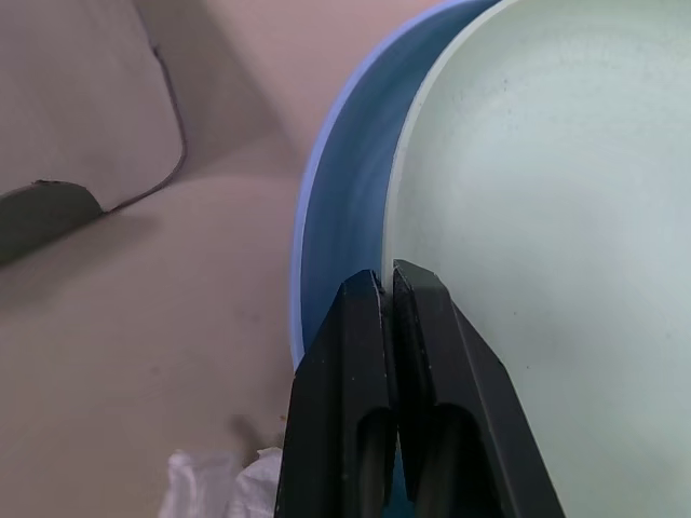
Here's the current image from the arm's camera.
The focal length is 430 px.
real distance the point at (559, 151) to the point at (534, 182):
17 mm
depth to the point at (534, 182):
128 mm
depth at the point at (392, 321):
79 mm
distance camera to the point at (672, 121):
148 mm
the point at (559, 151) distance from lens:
135 mm
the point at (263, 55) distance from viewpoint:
173 mm
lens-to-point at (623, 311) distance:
126 mm
